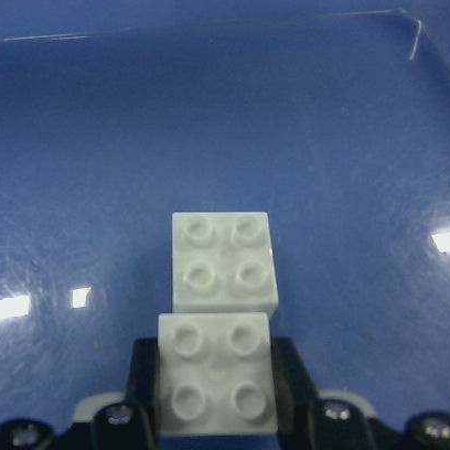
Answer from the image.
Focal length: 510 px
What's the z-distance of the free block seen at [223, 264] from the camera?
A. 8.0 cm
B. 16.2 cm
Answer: B
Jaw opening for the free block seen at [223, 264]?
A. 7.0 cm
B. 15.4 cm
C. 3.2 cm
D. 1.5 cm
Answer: C
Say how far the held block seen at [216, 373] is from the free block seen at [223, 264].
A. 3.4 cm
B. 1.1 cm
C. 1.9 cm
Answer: A
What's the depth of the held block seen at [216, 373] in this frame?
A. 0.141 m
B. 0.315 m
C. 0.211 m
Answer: A
